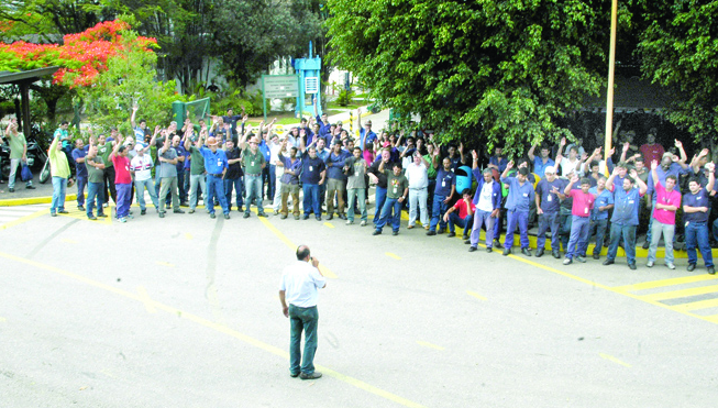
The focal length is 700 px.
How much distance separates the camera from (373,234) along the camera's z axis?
48.3 ft

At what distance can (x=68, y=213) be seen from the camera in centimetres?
1609

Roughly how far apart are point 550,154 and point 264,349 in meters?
10.2

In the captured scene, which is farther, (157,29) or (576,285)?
(157,29)

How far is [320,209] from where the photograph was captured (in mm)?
16059

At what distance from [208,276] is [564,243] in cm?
699

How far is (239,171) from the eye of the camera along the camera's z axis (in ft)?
53.2

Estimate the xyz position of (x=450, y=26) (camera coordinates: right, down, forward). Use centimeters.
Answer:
(182, -352, 1398)

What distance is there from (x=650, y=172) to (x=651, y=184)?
1.28 ft

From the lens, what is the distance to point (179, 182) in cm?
1666

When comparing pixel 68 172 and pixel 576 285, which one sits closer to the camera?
pixel 576 285

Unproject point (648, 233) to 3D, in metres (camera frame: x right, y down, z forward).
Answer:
(5.54, 0.57, 13.51)

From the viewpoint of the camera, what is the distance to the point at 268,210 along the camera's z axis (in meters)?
16.9

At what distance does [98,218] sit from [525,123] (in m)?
9.48

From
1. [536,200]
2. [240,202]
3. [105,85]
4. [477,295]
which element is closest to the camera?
[477,295]

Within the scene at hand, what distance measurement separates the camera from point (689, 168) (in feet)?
44.0

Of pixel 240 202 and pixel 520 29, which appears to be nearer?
pixel 520 29

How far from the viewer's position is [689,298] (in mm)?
11031

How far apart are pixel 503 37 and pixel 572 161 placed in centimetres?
286

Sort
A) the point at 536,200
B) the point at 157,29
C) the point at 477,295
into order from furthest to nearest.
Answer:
1. the point at 157,29
2. the point at 536,200
3. the point at 477,295

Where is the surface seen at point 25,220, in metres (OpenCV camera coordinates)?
(-7.31, 0.36, 15.39)

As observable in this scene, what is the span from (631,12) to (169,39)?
28866 mm

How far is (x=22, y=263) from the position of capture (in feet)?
39.7
